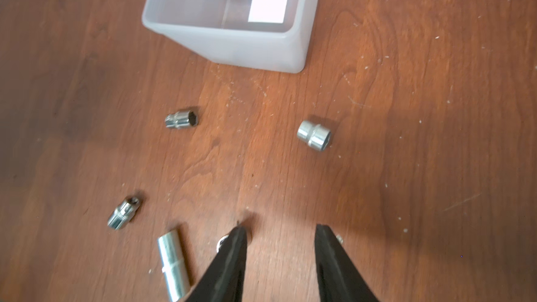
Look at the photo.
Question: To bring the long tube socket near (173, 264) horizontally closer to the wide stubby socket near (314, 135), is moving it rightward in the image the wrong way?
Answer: no

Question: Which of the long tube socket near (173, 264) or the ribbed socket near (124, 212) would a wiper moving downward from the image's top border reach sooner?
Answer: the ribbed socket

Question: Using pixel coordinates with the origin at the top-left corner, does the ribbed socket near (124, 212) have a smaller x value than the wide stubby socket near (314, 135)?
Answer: yes

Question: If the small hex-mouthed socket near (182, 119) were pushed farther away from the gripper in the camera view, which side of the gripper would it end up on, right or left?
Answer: left

